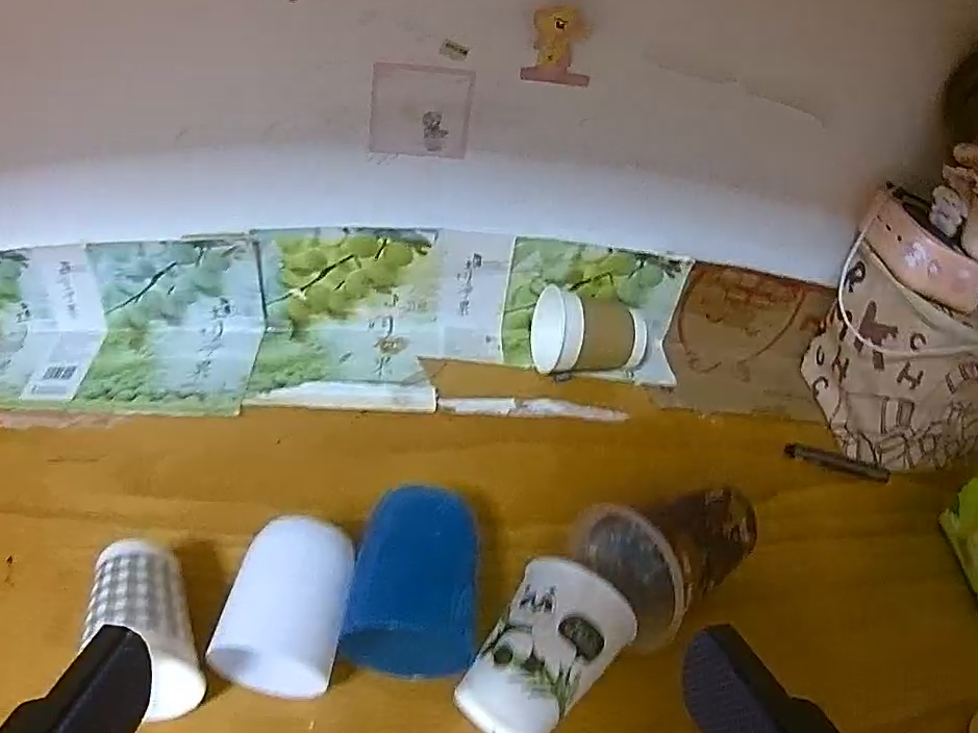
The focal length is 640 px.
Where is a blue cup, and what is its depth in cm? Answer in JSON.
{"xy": [411, 580], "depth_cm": 32.8}
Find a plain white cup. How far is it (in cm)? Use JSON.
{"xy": [283, 607], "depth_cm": 31.7}
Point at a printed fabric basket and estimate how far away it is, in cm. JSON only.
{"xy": [921, 378], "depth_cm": 39.7}
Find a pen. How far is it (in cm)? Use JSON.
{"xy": [835, 463], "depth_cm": 47.0}
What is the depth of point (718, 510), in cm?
35.9
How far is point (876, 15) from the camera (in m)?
0.312
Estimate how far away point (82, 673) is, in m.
0.089
